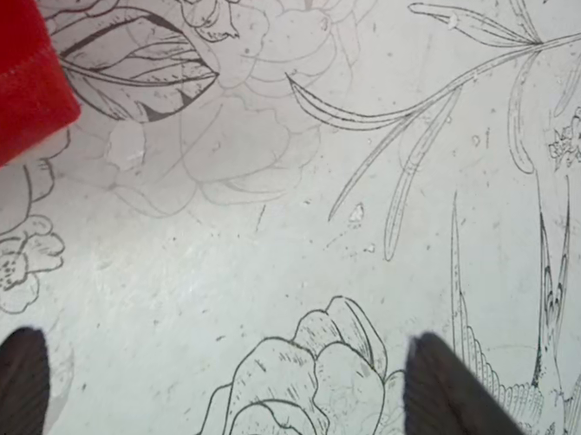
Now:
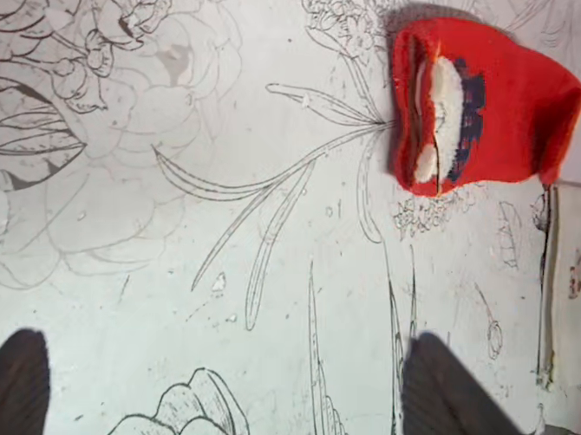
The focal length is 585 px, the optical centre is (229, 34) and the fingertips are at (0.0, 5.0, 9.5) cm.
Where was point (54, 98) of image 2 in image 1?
[184, 27]
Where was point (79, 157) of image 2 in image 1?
[212, 87]
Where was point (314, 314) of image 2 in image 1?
[456, 246]
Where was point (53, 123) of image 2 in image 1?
[185, 53]
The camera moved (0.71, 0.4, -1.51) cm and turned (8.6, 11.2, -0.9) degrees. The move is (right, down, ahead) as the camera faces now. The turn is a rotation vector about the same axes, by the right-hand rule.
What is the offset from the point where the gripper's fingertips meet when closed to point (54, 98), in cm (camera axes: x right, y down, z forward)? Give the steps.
In image 1: (184, 27)
Lens distortion: small, but non-square pixels can throw off triangulation
Depth ≈ 16.4 cm
Right of the camera = (x - centre x) × depth / focal length = (54 - 229) × 16.4 / 585 = -4.9 cm
Down from the camera = (y - centre y) × depth / focal length = (98 - 34) × 16.4 / 585 = 1.8 cm
From the fingertips = (right, down, depth) - fingertips = (-4.9, 1.8, 16.4) - (0.0, 5.0, 9.5) = (-4.9, -3.2, 6.9) cm
Between the fingers? no
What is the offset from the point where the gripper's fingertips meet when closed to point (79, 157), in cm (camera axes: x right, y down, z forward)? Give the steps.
In image 1: (212, 87)
Lens distortion: small, but non-square pixels can throw off triangulation
Depth ≈ 16.9 cm
Right of the camera ≈ -4.3 cm
Down from the camera ≈ 3.3 cm
From the fingertips = (right, down, depth) - fingertips = (-4.3, 3.3, 16.9) - (0.0, 5.0, 9.5) = (-4.3, -1.7, 7.4) cm
Between the fingers? no
